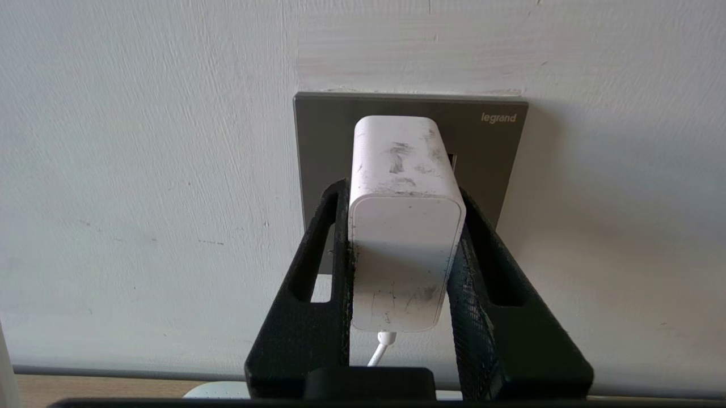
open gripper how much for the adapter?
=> Maybe 3.0 cm.
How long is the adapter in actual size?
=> Maybe 7.2 cm.
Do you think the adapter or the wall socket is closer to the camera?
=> The adapter is in front.
